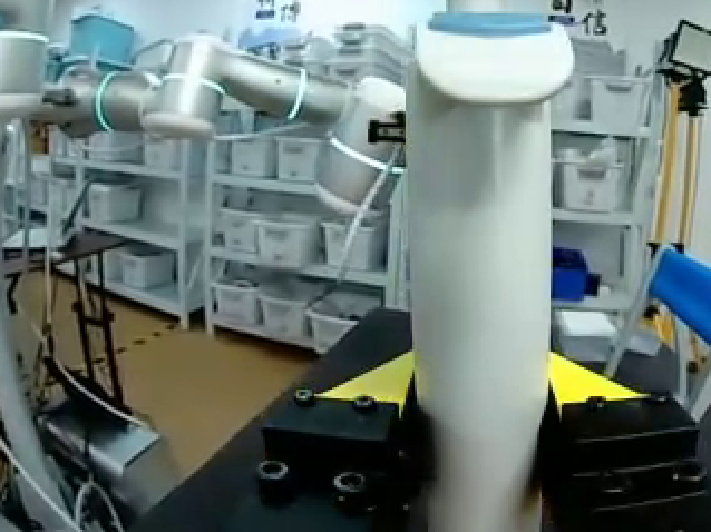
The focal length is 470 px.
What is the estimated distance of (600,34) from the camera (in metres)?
2.197

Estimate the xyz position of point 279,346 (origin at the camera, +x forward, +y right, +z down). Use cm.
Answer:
(275.3, -46.2, 47.6)

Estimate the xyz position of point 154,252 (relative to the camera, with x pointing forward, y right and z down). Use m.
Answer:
(3.215, -1.474, -0.041)

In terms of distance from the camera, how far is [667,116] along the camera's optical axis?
1769mm

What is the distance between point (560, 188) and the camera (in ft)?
6.467

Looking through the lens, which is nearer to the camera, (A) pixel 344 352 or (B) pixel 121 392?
(A) pixel 344 352

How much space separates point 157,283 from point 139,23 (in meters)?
2.135

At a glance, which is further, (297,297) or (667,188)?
(297,297)

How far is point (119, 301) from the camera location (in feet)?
10.369

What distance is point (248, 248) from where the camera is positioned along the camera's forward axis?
2.636 metres

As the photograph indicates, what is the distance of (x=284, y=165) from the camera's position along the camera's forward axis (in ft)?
8.266

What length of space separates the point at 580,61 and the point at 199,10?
9.129ft

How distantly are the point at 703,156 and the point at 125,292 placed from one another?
3839 mm

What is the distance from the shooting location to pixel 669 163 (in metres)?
1.646

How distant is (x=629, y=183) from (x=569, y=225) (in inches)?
16.84

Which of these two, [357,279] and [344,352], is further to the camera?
[357,279]

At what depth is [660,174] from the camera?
175.0 centimetres
